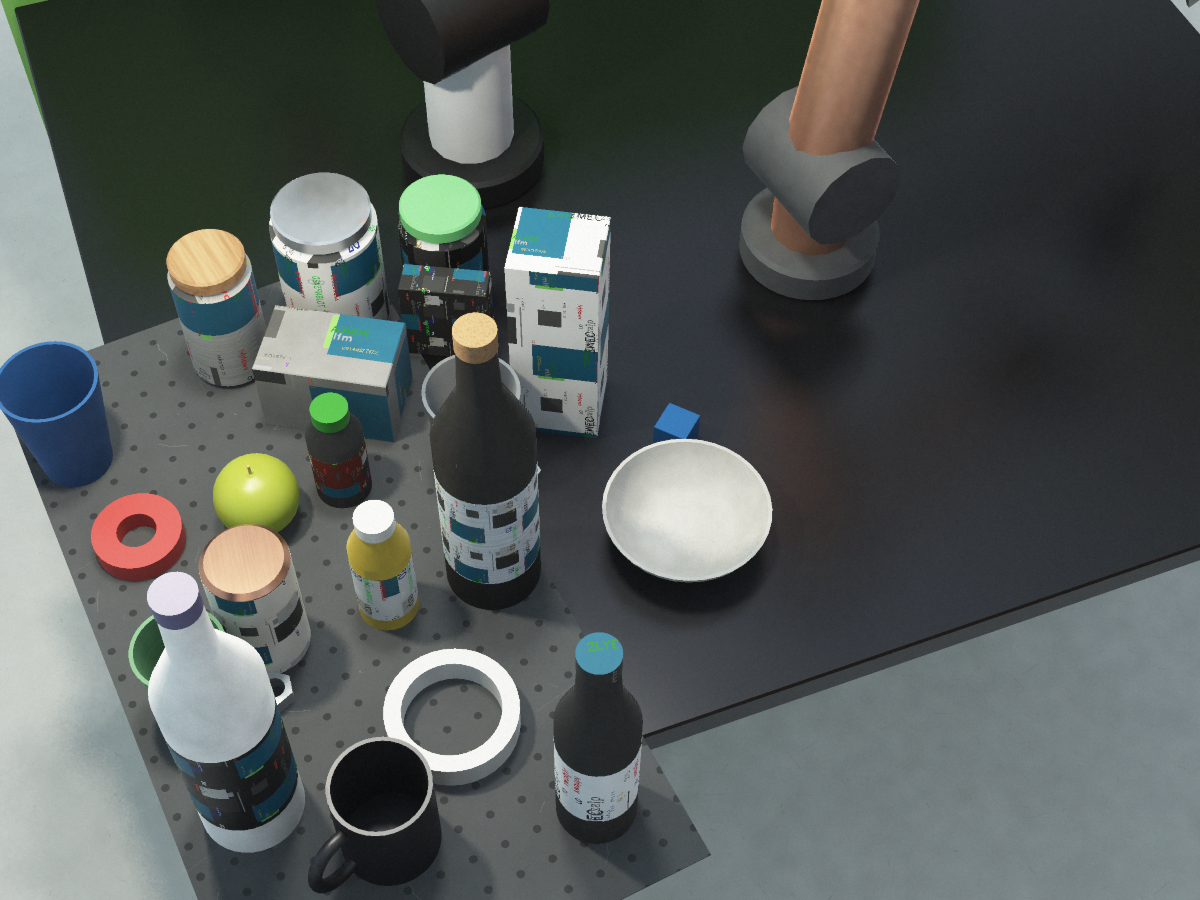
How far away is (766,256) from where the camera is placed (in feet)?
4.972

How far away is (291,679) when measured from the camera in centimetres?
130.3

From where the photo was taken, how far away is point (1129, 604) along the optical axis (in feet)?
6.925

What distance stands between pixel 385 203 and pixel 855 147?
454mm

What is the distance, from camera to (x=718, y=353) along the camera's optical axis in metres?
1.495

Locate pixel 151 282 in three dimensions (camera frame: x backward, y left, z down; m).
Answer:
(-1.537, 0.407, -0.152)

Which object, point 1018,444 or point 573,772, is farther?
point 1018,444

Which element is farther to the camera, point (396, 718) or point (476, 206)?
point (476, 206)

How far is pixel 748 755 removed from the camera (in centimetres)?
198.7

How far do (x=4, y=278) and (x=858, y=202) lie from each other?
143.1 centimetres

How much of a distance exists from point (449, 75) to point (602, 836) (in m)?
0.664

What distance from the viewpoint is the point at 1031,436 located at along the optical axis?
144.6 centimetres

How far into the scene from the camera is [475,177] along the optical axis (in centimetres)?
156.9

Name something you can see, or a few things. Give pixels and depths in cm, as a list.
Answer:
- block (676, 424): 141.3 cm
- bottle (222, 723): 106.8 cm

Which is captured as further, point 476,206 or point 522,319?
point 476,206

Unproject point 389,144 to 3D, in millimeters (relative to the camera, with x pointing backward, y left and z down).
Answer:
(-1642, 204, -296)

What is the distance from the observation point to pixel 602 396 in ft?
4.739

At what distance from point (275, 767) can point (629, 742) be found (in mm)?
243
